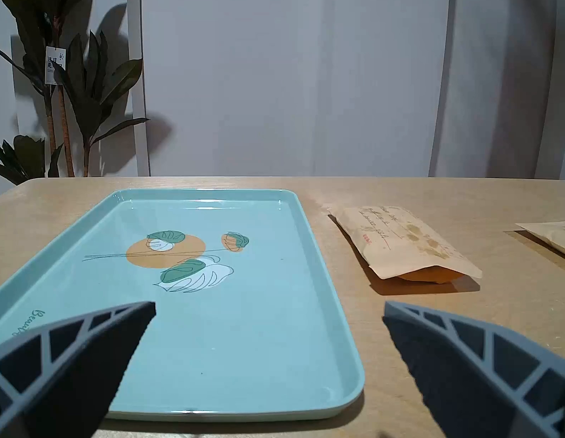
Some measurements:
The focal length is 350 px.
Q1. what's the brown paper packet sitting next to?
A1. It's on the table to the right of the tray.

Q2. Work out how far the spot at (545,117) is from the camera's viewpoint. I need it in meters. Leave out the unit.
A2. 1.76

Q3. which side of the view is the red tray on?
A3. left side, but it's light blue, not red

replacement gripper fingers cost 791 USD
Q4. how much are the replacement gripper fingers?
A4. 791 USD

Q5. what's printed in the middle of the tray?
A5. an orange oval with green and white leafy shapes

